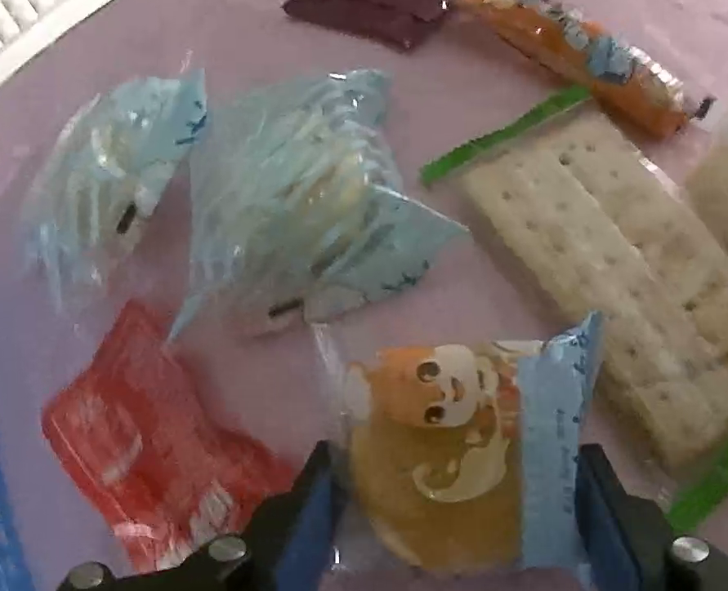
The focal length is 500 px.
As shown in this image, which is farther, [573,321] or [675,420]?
[573,321]

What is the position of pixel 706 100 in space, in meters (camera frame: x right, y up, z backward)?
(0.130, 0.080, -0.152)

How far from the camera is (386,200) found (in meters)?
0.133

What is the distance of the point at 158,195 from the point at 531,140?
12.1 centimetres

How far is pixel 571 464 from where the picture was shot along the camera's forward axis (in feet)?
0.315

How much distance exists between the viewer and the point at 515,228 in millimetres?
143

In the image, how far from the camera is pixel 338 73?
0.188 m

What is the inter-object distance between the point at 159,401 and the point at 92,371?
31mm

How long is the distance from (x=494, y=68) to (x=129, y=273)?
0.155 m

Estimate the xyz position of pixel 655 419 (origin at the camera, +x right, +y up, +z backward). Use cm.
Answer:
(7.3, -3.2, -10.9)

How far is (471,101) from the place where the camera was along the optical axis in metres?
0.169

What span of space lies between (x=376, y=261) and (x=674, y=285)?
0.086 metres

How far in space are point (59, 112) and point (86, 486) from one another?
0.667 ft

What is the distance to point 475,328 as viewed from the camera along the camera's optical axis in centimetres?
13.6

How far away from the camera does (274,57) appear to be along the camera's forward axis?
201 millimetres

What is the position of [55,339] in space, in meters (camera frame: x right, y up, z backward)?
(-0.120, -0.015, -0.167)

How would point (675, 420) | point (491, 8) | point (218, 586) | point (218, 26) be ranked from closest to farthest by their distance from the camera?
1. point (218, 586)
2. point (675, 420)
3. point (491, 8)
4. point (218, 26)

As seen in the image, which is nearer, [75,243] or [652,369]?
[652,369]

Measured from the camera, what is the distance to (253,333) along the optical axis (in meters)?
0.148

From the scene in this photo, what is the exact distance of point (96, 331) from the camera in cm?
16.3

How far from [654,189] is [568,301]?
0.052 metres

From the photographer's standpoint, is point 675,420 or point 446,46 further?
point 446,46

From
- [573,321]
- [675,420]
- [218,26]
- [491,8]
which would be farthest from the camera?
[218,26]
